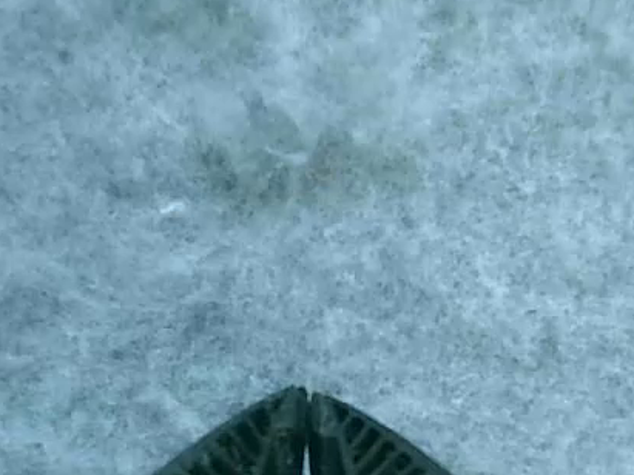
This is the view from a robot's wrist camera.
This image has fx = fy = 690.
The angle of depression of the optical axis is 78°.
